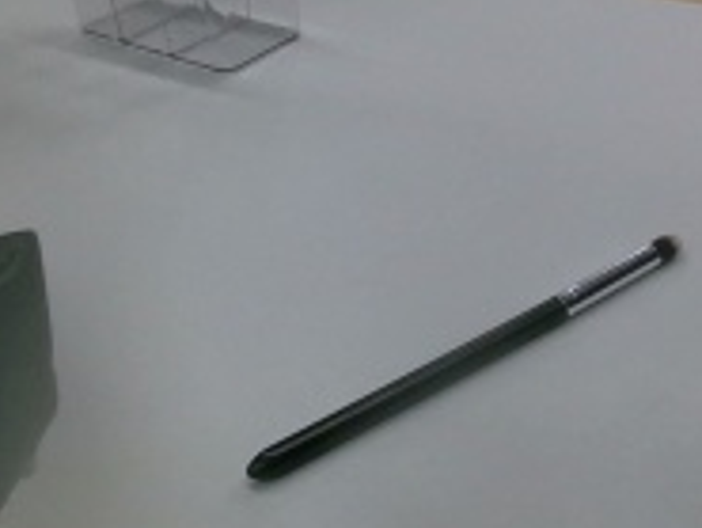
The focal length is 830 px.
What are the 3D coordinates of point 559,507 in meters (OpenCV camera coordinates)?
(0.050, 0.057, 0.198)

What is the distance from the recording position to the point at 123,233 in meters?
0.31

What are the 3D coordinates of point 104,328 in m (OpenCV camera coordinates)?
(-0.078, 0.020, 0.266)

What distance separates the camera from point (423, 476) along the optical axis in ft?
0.69

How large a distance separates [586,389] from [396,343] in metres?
0.06

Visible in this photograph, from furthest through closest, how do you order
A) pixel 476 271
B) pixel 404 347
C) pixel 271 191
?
pixel 271 191 → pixel 476 271 → pixel 404 347

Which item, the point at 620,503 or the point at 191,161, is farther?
the point at 191,161

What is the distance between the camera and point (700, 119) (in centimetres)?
33.2

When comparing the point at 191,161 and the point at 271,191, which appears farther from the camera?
the point at 191,161

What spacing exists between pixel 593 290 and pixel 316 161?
0.13 m

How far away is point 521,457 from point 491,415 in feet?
0.05

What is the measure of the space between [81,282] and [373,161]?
120 millimetres

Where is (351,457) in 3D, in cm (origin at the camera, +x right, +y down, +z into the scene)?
(0.0, 5.0, 21.7)

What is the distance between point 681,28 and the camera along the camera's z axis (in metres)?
0.40

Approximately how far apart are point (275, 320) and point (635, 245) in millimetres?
121

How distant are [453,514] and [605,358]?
0.07 m

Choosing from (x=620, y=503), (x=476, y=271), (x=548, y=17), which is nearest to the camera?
(x=620, y=503)

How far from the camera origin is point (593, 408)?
22.1 cm

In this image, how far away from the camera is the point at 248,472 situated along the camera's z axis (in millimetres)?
212

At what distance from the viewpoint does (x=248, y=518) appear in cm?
20.6

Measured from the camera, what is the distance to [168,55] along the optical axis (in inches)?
16.93

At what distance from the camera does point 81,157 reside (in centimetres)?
35.7

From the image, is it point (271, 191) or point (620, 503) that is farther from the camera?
point (271, 191)
